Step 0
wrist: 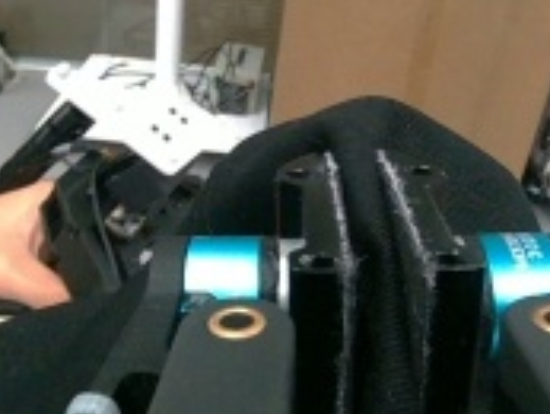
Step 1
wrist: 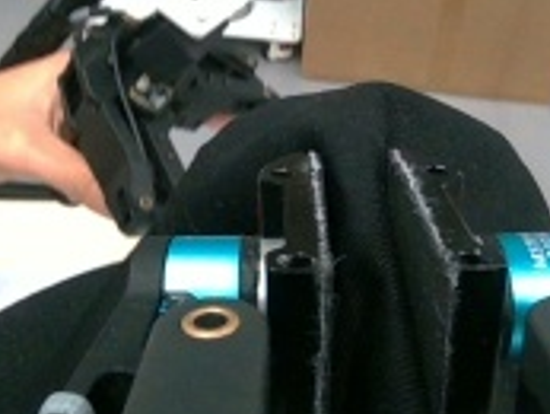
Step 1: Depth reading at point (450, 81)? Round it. About 1.9 metres
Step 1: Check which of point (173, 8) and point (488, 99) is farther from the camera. Point (488, 99)
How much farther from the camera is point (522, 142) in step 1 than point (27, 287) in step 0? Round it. 1.5 metres
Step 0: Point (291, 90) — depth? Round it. About 1.9 metres
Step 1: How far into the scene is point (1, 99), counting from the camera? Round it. About 0.3 metres
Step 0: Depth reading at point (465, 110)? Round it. About 1.9 metres
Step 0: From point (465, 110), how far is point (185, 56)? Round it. About 1.0 metres
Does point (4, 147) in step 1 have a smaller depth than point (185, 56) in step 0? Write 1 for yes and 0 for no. 1
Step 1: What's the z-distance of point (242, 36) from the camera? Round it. About 2.0 metres
